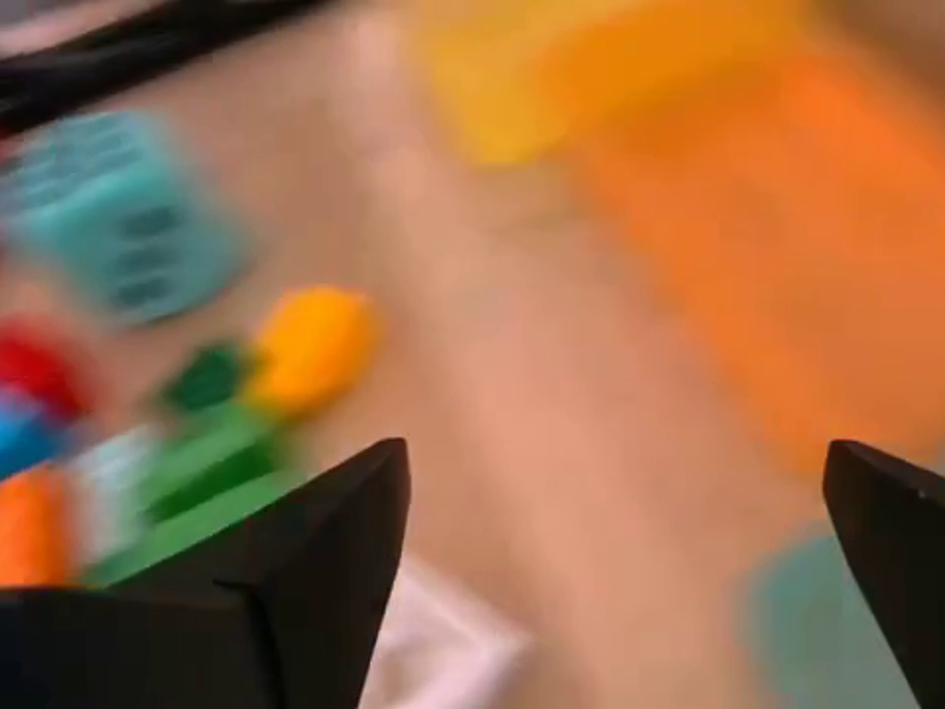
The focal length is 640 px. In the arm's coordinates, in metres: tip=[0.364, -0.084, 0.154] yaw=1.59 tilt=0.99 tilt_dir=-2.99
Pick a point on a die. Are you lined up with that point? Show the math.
Die: pixel (93, 203)
Going straight down, the gripper lands at: (674, 647)
Gap right in the image ≈ -0.249 m
Gap up in the image ≈ 0.186 m
Image right, in the arm's axes = (cos(yaw), sin(yaw)) = (cos(1.59), sin(1.59)) = (-0.019, 1.000)
Image up, in the arm's axes = (-sin(yaw), cos(yaw)) = (-1.000, -0.019)
Move = gap right × image right + gap up × image up = -0.249 × (-0.019, 1.000) + 0.186 × (-1.000, -0.019) = (-0.181, -0.253) m
Goal = tip + move = (0.364, -0.084) + (-0.181, -0.253) = (0.183, -0.337) m
Length of the move = √((-0.181)² + (-0.253)²) = 0.311 m
Lined up (within 0.02 m)? 0.311 ≥ 0.02, so no
